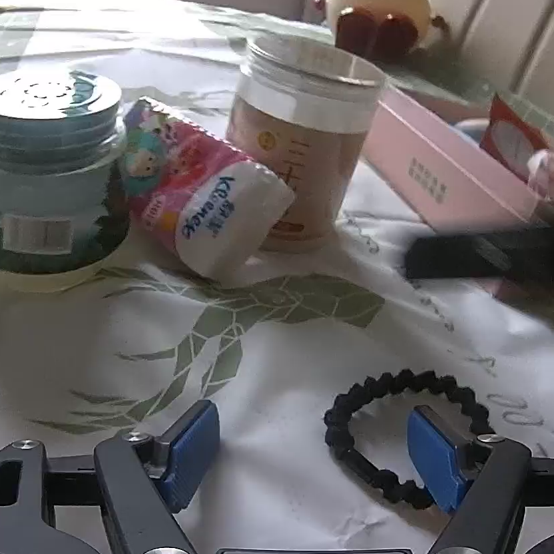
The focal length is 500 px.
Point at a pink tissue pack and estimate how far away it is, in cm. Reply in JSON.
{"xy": [204, 202], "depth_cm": 21.5}
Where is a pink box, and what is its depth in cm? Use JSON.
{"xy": [451, 172], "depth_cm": 31.8}
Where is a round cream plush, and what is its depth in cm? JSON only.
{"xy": [380, 6], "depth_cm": 87.4}
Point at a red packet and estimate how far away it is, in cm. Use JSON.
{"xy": [513, 139], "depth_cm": 33.6}
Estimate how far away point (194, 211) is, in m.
0.215
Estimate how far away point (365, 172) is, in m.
0.385
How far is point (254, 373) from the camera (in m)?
0.182
